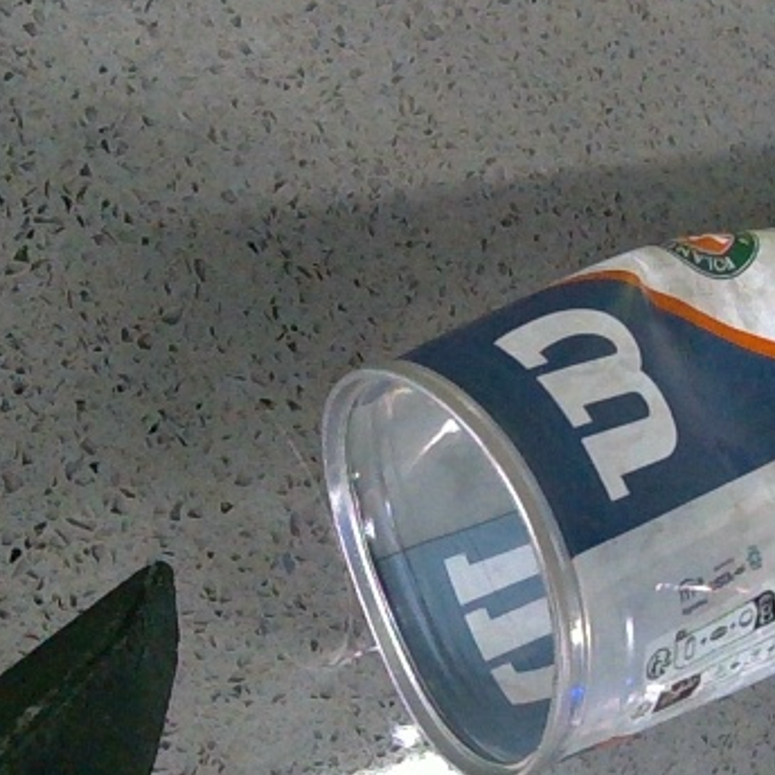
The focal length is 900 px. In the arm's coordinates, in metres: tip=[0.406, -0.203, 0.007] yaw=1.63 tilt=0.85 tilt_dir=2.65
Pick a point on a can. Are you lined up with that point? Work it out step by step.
Can: pixel (672, 474)
Going straight down, the gripper lands at: (250, 583)
Offset right in the image ≈ 0.038 m
Offset up in the image ≈ 0.019 m
Image right, in the arm's axes = (cos(yaw), sin(yaw)) = (cos(1.63), sin(1.63)) = (-0.059, 0.998)
Image up, in the arm's axes = (-sin(yaw), cos(yaw)) = (-0.998, -0.059)
Move = offset right × image right + offset up × image up = 0.038 × (-0.059, 0.998) + 0.019 × (-0.998, -0.059) = (-0.021, 0.037) m
Goal = tip + move = (0.406, -0.203) + (-0.021, 0.037) = (0.385, -0.166) m
Length of the move = √((-0.021)² + 0.037²) = 0.043 m
Lined up (within 0.02 m)? 0.043 ≥ 0.02, so no
